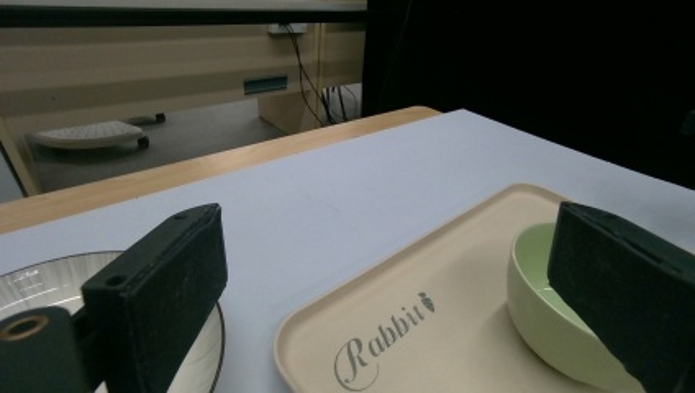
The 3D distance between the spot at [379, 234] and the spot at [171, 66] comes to 47.2 inches.
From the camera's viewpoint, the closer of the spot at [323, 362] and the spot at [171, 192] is the spot at [323, 362].
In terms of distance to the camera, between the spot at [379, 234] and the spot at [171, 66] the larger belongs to the spot at [171, 66].
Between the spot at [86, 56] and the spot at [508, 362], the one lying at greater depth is the spot at [86, 56].
